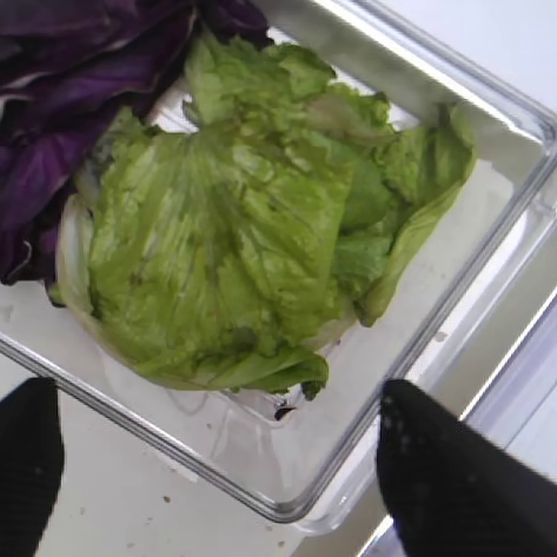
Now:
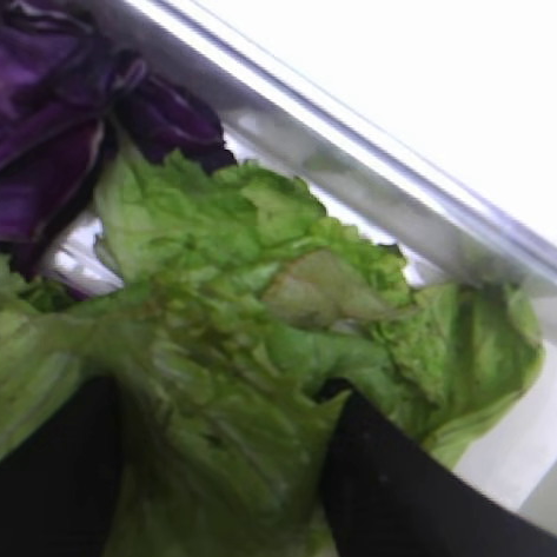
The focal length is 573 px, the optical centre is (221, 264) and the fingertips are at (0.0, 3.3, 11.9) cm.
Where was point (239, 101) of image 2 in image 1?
[279, 3]
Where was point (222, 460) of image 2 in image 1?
[278, 219]
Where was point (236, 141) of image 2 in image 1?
[275, 33]
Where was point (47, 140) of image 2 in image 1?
[162, 20]
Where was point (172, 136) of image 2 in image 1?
[234, 26]
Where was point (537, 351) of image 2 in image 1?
[471, 151]
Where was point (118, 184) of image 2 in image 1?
[200, 58]
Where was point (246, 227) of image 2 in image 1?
[283, 85]
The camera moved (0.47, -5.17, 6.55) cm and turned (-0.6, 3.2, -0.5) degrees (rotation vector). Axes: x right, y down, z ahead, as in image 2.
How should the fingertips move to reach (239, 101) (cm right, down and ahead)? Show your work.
Same point in image 1: (279, 3)
Lens distortion: small
Without the rotation = (279, 3) rotated by (0.6, -3.2, 0.5) degrees = (249, -3)
Parallax in y = -3 - 101 = -104 px
Pixels from centre = -3 - 264 = -267 px
Depth = (focal length * move down - pixels from centre * move ahead) / parallax = (573 * (-5.17) - (-267) * 6.55) / (-104) = (-2962.41 - (-1748.85)) / (-104) = -1213.56 / (-104) = 11.7 cm
Right of the camera = (x - centre x) * depth / focal length = (239 - 221) * 11.7 / 573 = 0.4 cm
Down from the camera = (y - centre y) * depth / focal length = (101 - 264) * 11.7 / 573 = -3.3 cm
From the fingertips = (right, down, depth) - fingertips = (0.4, -3.3, 11.7) - (0.0, 3.3, 11.9) = (0.4, -6.6, -0.2) cm
Between the fingers? no
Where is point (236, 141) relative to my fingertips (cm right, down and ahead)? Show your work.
Same point in image 1: (275, 33)
Lens distortion: small
Without the rotation = (275, 33) rotated by (0.6, -3.2, 0.5) degrees = (245, 27)
Parallax in y = 27 - 141 = -114 px
Pixels from centre = 27 - 264 = -237 px
Depth = (focal length * move down - pixels from centre * move ahead) / parallax = (573 * (-5.17) - (-237) * 6.55) / (-114) = (-2962.41 - (-1552.35)) / (-114) = -1410.06 / (-114) = 12.4 cm
Right of the camera = (x - centre x) * depth / focal length = (236 - 221) * 12.4 / 573 = 0.3 cm
Down from the camera = (y - centre y) * depth / focal length = (141 - 264) * 12.4 / 573 = -2.7 cm
From the fingertips = (right, down, depth) - fingertips = (0.3, -2.7, 12.4) - (0.0, 3.3, 11.9) = (0.3, -6.0, 0.5) cm
Between the fingers? no
